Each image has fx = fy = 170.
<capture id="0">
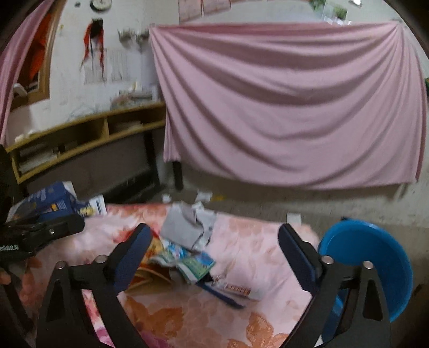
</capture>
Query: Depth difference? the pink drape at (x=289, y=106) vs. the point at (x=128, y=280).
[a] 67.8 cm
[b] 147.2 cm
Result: a
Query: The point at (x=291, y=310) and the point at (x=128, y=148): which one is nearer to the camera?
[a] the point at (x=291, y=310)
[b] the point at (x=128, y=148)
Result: a
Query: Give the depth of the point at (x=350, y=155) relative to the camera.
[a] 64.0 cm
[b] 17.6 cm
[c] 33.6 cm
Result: a
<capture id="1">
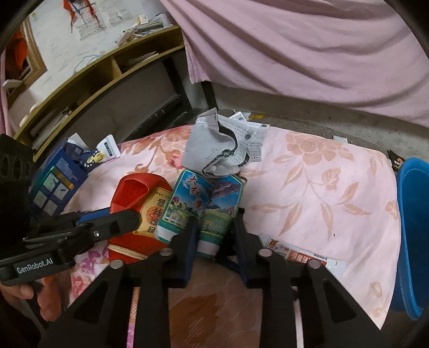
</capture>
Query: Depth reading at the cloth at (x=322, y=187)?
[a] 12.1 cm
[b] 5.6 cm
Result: a
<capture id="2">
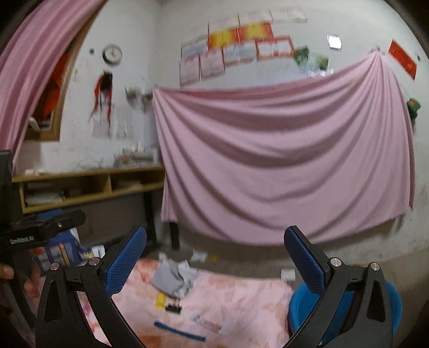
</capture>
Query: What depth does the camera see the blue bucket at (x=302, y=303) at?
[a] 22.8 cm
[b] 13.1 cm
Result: a
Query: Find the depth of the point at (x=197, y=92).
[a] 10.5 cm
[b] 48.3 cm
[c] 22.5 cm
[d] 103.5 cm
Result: d
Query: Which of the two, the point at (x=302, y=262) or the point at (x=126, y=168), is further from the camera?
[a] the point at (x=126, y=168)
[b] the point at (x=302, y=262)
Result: a
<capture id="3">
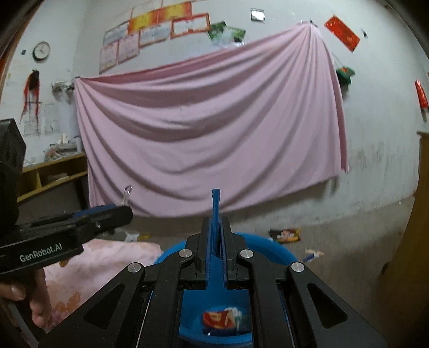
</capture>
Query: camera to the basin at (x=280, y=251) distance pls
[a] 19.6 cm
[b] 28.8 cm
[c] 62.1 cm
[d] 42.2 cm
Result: b
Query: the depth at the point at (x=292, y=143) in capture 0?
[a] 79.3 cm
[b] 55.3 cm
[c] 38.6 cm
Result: a
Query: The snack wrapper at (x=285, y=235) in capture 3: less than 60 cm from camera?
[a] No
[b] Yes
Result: a
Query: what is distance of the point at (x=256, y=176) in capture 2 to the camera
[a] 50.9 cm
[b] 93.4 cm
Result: b
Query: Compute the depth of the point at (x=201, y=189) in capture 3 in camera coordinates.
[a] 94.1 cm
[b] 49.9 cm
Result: a
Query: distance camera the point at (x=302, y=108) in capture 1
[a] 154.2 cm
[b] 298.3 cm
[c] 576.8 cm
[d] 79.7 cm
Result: d
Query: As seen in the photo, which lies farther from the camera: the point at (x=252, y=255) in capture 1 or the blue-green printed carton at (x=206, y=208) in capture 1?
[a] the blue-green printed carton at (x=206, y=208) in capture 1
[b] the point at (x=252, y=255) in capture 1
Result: a
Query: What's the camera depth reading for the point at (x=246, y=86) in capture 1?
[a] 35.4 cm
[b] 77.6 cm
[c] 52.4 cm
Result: b
